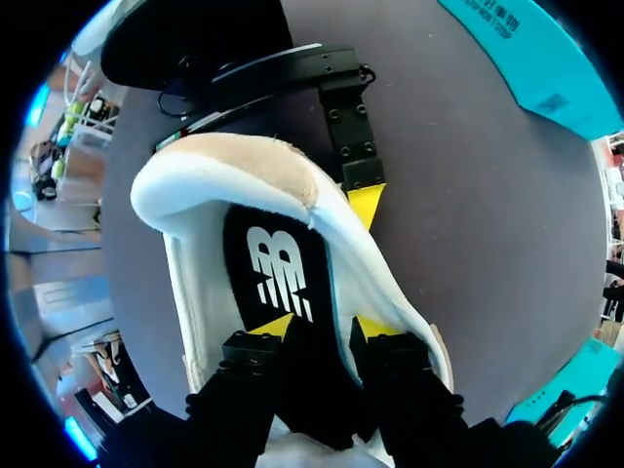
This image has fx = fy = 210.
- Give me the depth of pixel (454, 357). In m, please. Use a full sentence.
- Pixel (454, 357) lies at roughly 0.137 metres from the camera.
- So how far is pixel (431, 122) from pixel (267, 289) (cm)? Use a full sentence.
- A straight line from pixel (431, 122) to pixel (267, 289) would be 17.7 centimetres long.
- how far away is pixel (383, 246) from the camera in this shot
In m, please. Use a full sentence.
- Along the camera's viewing axis, pixel (383, 246) is 0.144 metres out.
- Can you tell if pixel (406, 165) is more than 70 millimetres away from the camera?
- yes
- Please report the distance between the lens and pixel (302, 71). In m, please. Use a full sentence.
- The camera sees pixel (302, 71) at a depth of 0.069 metres.
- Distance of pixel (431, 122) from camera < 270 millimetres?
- yes
